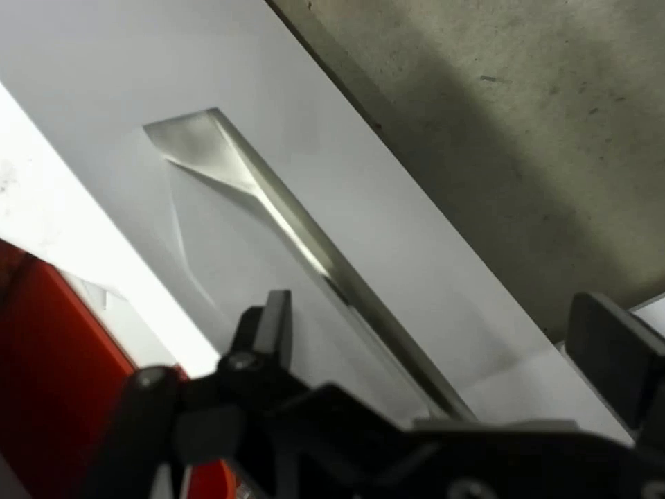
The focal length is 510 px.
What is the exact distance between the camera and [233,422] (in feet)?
0.369

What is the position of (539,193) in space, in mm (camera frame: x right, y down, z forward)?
(385, -104, 944)

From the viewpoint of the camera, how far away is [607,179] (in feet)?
2.919

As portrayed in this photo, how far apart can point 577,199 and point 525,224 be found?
0.330ft

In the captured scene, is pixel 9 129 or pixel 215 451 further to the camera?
pixel 9 129

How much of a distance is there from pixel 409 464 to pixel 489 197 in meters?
0.966

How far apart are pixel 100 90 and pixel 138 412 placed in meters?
0.121

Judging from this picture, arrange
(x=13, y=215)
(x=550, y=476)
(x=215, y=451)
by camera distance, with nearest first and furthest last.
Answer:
(x=550, y=476), (x=215, y=451), (x=13, y=215)

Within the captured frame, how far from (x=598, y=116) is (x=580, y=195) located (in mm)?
138

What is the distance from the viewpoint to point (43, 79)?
0.159m

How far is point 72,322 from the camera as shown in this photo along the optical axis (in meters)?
0.394

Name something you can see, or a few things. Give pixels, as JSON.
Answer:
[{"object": "metal bar handle", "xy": [340, 274]}]

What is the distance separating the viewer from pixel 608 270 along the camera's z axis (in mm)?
931

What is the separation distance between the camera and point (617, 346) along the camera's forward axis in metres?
0.135

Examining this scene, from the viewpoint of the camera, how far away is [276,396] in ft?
0.339

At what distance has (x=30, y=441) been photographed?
1.374ft

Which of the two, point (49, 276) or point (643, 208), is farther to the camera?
point (643, 208)

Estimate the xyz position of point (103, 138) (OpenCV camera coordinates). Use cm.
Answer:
(-7.3, -3.5, 16.2)
